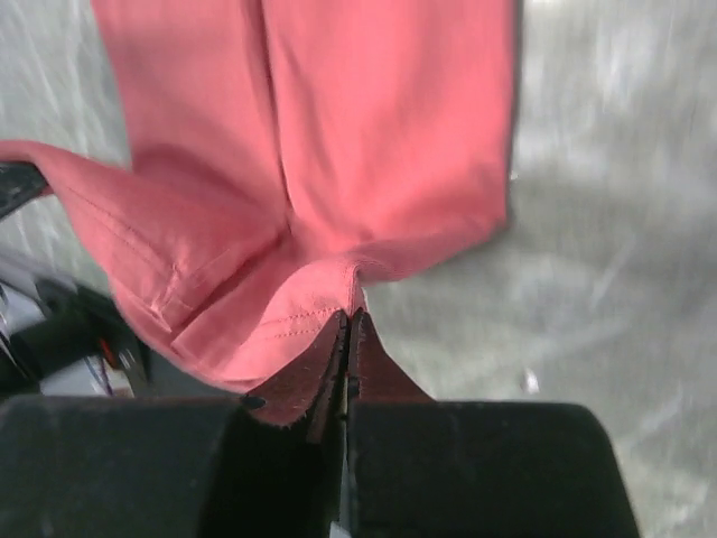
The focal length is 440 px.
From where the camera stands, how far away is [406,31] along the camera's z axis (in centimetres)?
16.8

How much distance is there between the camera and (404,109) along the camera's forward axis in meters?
0.179

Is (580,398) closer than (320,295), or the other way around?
(320,295)

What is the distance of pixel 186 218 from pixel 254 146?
52 mm

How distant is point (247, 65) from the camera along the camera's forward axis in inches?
8.52

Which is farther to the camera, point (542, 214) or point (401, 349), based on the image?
point (401, 349)

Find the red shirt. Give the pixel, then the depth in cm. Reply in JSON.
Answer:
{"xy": [370, 123], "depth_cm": 19.0}

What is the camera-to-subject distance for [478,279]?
0.658 feet

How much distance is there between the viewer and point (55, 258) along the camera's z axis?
46.8cm

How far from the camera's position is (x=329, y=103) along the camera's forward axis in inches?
7.85

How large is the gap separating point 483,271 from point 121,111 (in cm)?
26.9

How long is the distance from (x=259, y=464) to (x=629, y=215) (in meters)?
0.160

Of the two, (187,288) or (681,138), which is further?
(187,288)

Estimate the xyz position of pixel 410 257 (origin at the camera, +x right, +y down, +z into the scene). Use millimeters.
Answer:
(17, -4, 171)

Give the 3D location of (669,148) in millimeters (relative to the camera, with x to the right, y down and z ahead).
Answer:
(99, -39, 144)

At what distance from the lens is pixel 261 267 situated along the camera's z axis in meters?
0.233

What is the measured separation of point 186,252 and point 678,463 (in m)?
0.238

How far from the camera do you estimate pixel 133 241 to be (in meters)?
0.213
